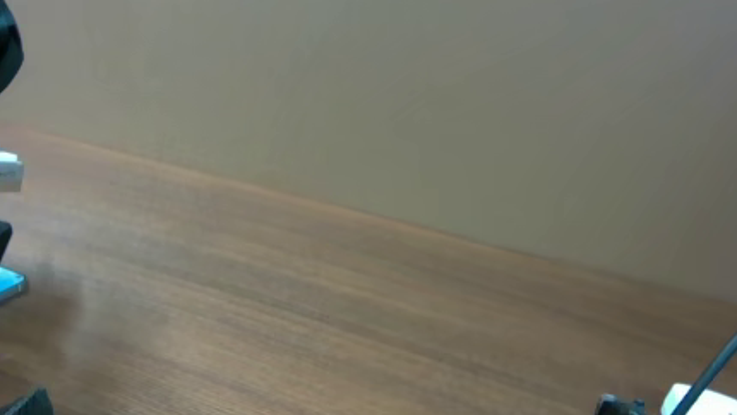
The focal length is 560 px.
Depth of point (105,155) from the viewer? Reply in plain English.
Point (105,155) is at a depth of 69.3 cm.

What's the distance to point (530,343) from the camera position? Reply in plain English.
Seen from the camera, point (530,343) lies at a depth of 46.0 cm.

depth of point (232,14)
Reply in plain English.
Point (232,14) sits 61.3 cm from the camera.

